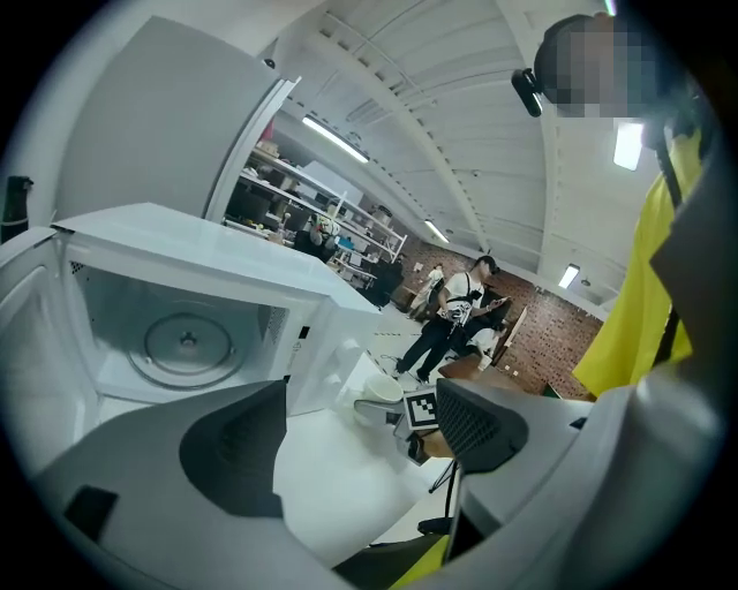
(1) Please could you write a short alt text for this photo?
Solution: Wrist-camera view of a workshop with a kitchen appliance
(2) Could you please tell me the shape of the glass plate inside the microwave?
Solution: Round, like a disc
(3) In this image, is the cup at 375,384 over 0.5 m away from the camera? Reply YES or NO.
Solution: NO.
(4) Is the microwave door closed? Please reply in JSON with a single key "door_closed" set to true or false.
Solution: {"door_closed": false}
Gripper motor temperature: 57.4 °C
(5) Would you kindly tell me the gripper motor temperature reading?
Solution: 57.4 °C
